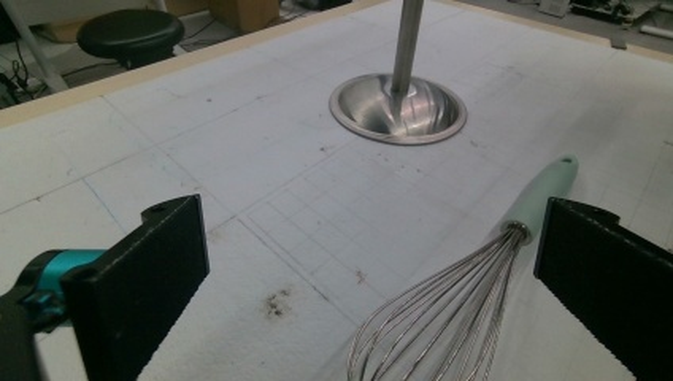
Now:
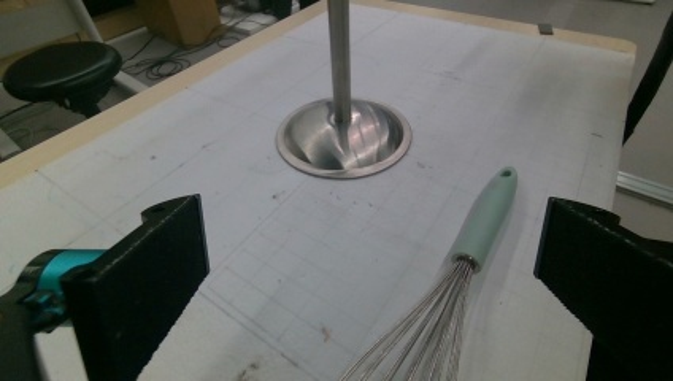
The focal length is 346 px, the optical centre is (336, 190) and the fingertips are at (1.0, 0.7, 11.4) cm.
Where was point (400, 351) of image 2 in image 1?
[436, 304]
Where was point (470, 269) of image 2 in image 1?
[521, 238]
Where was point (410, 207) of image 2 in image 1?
[459, 178]
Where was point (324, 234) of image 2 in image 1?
[369, 189]
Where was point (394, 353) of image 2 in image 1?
[429, 305]
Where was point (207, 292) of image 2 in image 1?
[246, 221]
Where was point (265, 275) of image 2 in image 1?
[306, 215]
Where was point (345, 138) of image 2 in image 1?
[398, 109]
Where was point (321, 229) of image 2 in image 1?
[366, 184]
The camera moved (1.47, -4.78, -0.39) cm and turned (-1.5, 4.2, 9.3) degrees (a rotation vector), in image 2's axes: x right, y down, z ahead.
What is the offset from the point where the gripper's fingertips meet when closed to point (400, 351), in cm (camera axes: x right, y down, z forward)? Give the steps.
In image 1: (436, 304)
Lens distortion: small
Without the rotation = (436, 304) rotated by (1.5, -4.2, -9.3) degrees = (424, 277)
Disparity in y = 277 - 351 = -74 px
Pixels from centre = 277 - 190 = 87 px
Depth = (focal length * move down - pixels from centre * move ahead) / disparity = (346 * (-4.78) - 87 * (-0.39)) / (-74) = (-1653.88 - (-33.93)) / (-74) = -1619.95 / (-74) = 21.9 cm
Right of the camera = (x - centre x) * depth / focal length = (400 - 336) * 21.9 / 346 = 4.1 cm
Down from the camera = (y - centre y) * depth / focal length = (351 - 190) * 21.9 / 346 = 10.2 cm
From the fingertips = (right, down, depth) - fingertips = (4.1, 10.2, 21.9) - (1.0, 0.7, 11.4) = (3.1, 9.5, 10.5) cm
Between the fingers? no
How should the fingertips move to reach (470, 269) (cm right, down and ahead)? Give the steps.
In image 1: (521, 238)
Lens distortion: small
Without the rotation = (521, 238) rotated by (1.5, -4.2, -9.3) degrees = (494, 200)
Disparity in y = 200 - 269 = -69 px
Pixels from centre = 200 - 190 = 10 px
Depth = (focal length * move down - pixels from centre * move ahead) / disparity = (346 * (-4.78) - 10 * (-0.39)) / (-69) = (-1653.88 - (-3.9)) / (-69) = -1649.98 / (-69) = 23.9 cm
Right of the camera = (x - centre x) * depth / focal length = (470 - 336) * 23.9 / 346 = 9.3 cm
Down from the camera = (y - centre y) * depth / focal length = (269 - 190) * 23.9 / 346 = 5.5 cm
From the fingertips = (right, down, depth) - fingertips = (9.3, 5.5, 23.9) - (1.0, 0.7, 11.4) = (8.3, 4.8, 12.5) cm
Between the fingers? no
